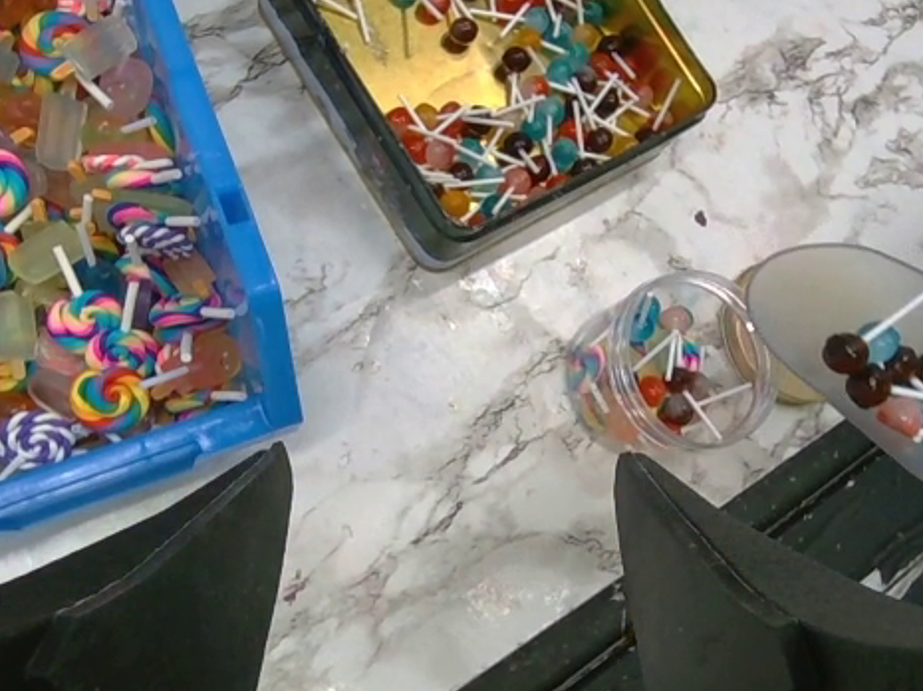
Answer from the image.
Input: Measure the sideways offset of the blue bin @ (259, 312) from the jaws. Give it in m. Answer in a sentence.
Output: The left/right displacement of the blue bin @ (259, 312) relative to the tool tip is 0.067 m left.
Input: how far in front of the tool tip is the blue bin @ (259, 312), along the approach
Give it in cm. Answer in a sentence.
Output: For the fingertips to be even with the blue bin @ (259, 312), the arm must advance 9.4 cm.
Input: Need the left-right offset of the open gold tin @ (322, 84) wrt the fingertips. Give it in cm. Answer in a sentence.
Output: Taken left-right from the claw, the open gold tin @ (322, 84) is located 7.0 cm left.
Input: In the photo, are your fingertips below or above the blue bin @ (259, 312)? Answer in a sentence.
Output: The fingertips appear below the blue bin @ (259, 312) in the photo.
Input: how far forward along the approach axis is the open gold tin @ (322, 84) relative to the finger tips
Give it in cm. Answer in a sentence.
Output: The open gold tin @ (322, 84) lies ahead of the gripper tips, along the gripper axis, by 25.6 cm.
